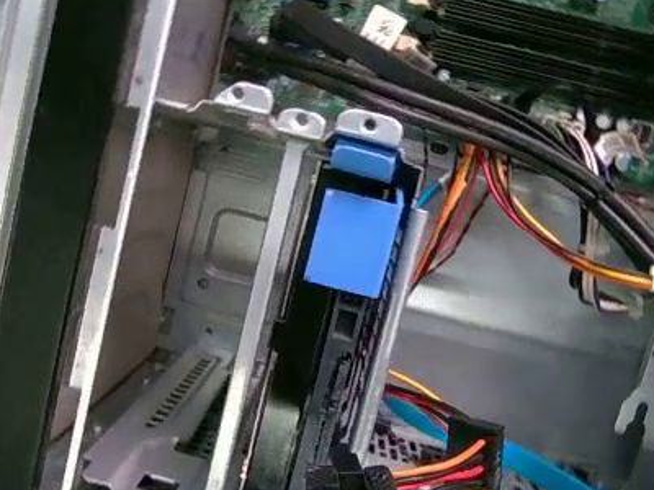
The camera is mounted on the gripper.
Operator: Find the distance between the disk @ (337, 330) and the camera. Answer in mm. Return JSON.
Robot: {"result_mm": 184}
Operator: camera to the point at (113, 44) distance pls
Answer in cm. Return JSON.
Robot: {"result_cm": 15.6}
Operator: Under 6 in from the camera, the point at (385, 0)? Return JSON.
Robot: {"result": false}
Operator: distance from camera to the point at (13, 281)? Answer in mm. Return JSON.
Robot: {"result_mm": 163}
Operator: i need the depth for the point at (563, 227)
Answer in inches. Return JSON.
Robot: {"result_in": 12.9}
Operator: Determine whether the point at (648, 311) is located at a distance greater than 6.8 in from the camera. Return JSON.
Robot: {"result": true}
